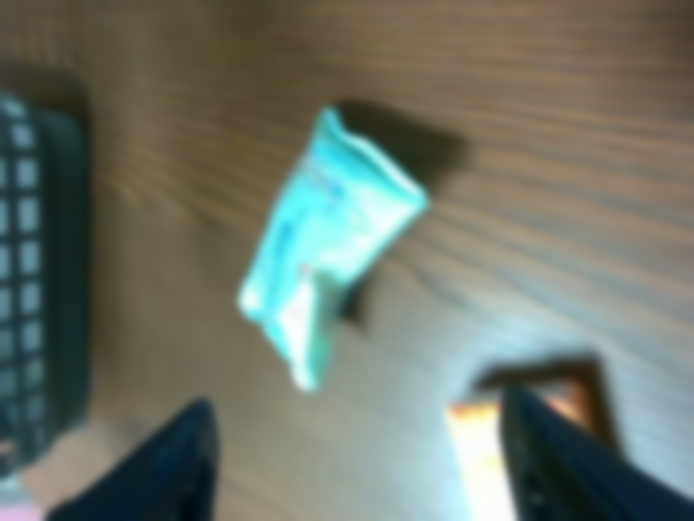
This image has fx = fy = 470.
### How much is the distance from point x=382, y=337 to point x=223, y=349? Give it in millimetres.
133

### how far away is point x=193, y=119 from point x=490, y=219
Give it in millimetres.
212

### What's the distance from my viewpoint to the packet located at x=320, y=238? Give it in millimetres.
213

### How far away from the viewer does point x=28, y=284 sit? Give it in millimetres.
387

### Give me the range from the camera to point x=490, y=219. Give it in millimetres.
206

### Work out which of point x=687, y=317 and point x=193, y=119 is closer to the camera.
point x=687, y=317

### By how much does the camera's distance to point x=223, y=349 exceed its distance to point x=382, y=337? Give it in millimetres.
79

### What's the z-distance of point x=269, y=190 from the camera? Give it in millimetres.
281

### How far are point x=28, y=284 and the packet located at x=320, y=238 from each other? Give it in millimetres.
309

